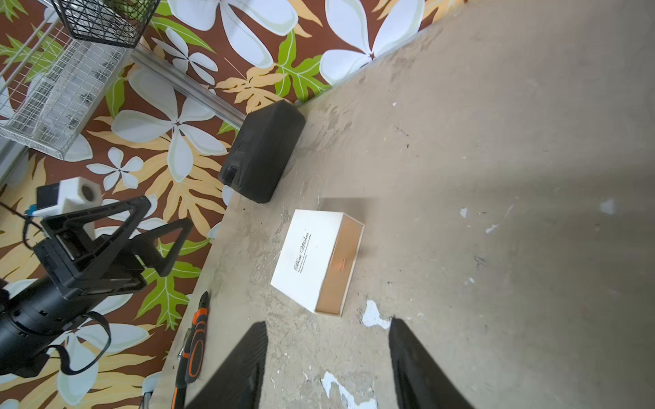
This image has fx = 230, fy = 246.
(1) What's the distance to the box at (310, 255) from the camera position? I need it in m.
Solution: About 0.237 meters.
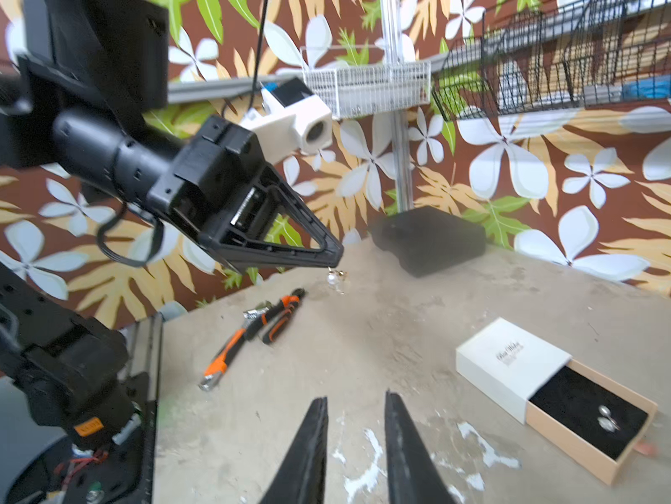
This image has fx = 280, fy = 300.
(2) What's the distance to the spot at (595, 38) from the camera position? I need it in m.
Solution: About 0.398 meters.
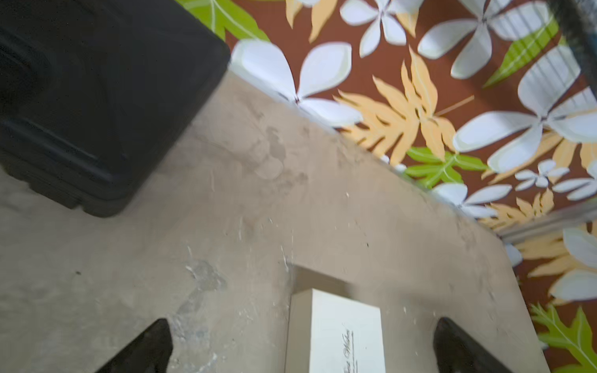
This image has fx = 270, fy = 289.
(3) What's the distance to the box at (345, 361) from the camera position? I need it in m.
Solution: About 0.232 meters.
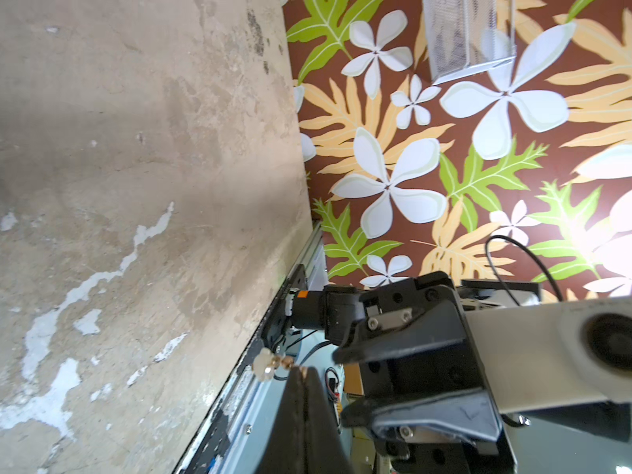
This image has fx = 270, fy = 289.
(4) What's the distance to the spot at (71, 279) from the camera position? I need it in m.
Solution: About 0.155 meters.
